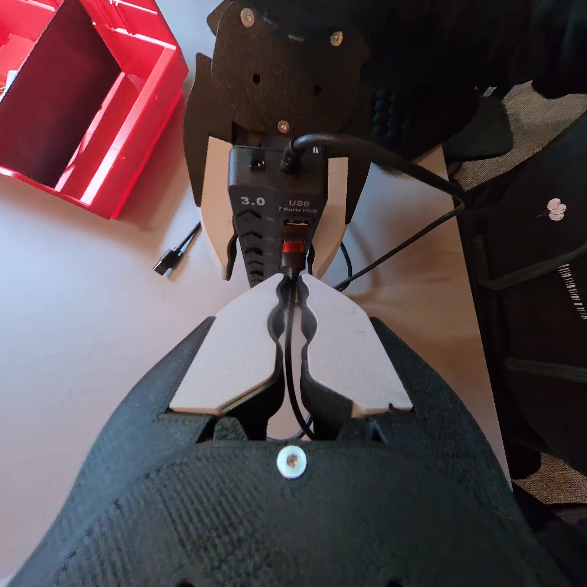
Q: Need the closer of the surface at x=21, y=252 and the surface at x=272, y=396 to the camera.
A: The surface at x=272, y=396.
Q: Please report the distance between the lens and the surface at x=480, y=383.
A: 255 mm.
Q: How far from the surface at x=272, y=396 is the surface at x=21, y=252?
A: 395 mm.
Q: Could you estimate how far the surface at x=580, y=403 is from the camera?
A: 204 mm.
